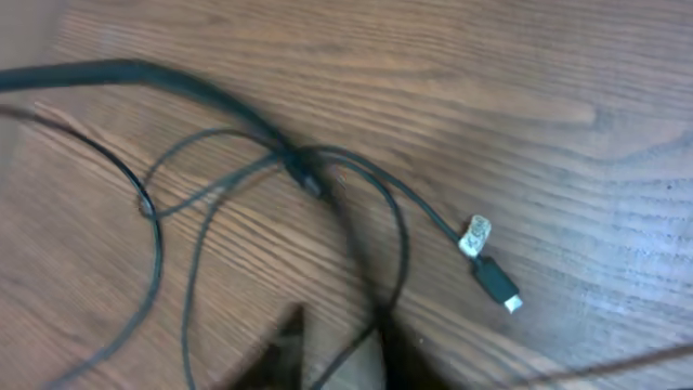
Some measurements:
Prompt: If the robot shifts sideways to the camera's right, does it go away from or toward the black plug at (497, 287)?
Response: toward

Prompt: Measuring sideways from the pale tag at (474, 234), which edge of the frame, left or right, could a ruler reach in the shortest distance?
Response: right

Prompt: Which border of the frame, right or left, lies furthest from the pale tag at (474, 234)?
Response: left

